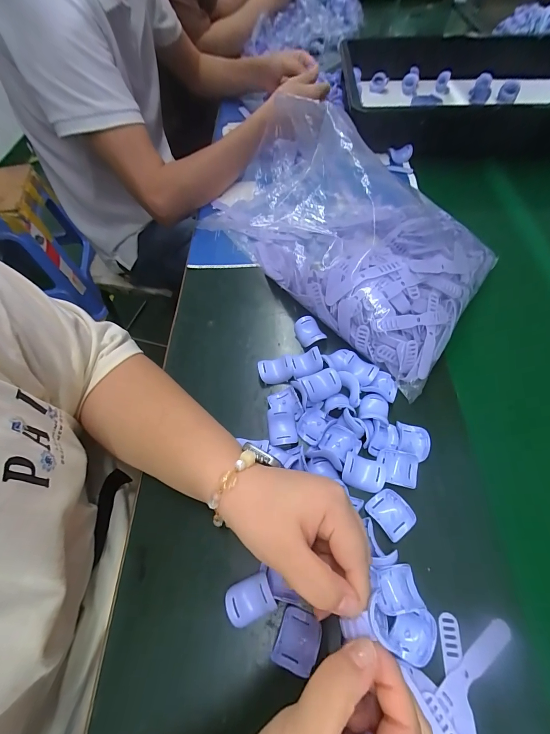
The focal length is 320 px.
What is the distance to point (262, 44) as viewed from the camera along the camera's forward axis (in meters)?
0.872

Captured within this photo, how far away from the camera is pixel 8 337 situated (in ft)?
0.726

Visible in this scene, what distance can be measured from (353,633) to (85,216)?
2.758ft

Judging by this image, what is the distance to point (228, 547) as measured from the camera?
0.284m

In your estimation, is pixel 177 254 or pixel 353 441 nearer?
pixel 353 441

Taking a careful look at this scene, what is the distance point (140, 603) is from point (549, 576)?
0.577m

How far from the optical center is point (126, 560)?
0.921 feet

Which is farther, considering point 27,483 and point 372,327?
point 372,327

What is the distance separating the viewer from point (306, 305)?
15.51 inches

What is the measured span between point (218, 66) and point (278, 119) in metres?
0.622

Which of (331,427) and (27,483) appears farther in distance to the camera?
(331,427)

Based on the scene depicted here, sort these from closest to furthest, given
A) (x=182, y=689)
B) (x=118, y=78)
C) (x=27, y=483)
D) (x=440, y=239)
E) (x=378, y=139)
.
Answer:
(x=27, y=483) → (x=182, y=689) → (x=440, y=239) → (x=118, y=78) → (x=378, y=139)

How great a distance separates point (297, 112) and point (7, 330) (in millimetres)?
431

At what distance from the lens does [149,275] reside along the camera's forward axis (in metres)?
0.754

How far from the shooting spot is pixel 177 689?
0.243m

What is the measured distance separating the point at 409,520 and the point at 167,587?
0.219m

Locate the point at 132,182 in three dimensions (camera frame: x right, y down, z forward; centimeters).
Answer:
(-22.6, -29.3, 50.8)

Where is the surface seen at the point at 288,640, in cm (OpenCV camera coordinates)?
(1.1, 21.0, 24.1)

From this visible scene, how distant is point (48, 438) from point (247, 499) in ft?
0.506

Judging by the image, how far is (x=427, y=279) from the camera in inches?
13.84

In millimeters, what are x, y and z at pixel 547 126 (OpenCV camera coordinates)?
(507, -446, 595)

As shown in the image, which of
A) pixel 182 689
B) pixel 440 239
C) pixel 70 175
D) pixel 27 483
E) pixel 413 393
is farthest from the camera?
pixel 70 175

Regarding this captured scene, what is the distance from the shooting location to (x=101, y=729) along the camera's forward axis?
0.745ft
